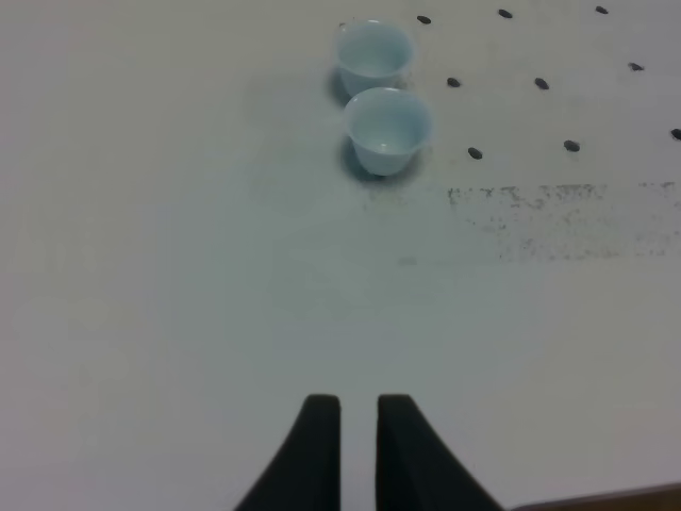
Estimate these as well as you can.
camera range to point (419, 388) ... 35.2 cm
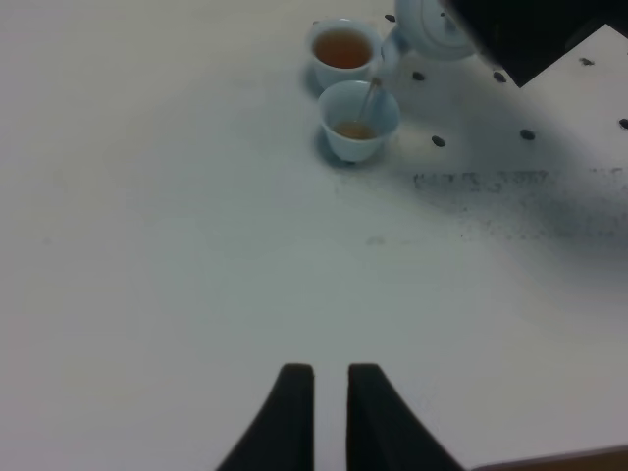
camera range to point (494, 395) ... 34.6 cm
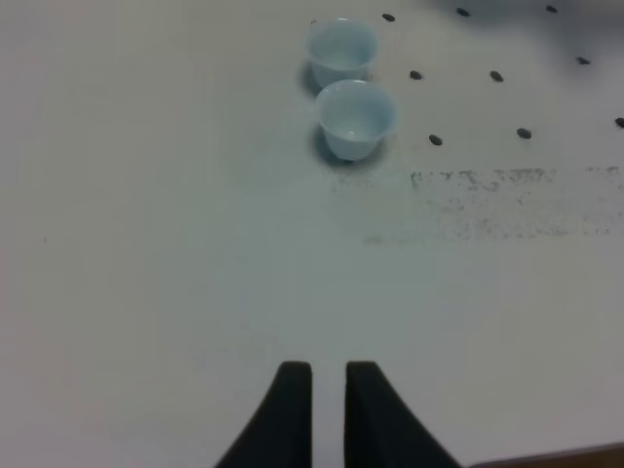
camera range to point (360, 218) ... 40.5 cm
